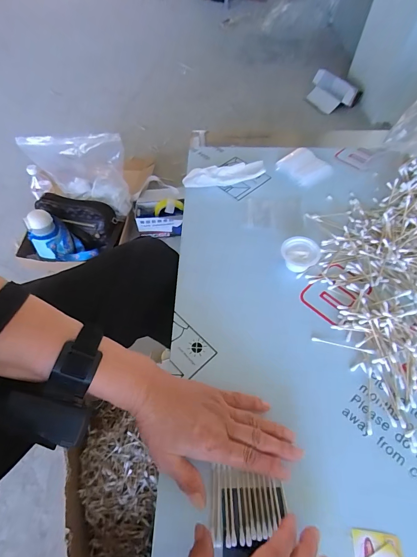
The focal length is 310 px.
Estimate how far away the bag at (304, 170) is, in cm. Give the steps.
Opposite edges: (275, 164), (332, 172)
Actual span ≈ 10.8 cm
Apparent span = √((332 - 275)² + (172 - 164)²) = 58 px
Distance from the camera = focal length × actual span / apparent span = 310 × 10.8 / 58 = 57.7 cm
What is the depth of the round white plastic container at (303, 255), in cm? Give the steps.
Opposite edges: (280, 253), (320, 253)
Actual span ≈ 5.9 cm
Apparent span = 320 - 280 = 40 px
Distance from the camera = focal length × actual span / apparent span = 310 × 5.9 / 40 = 45.7 cm
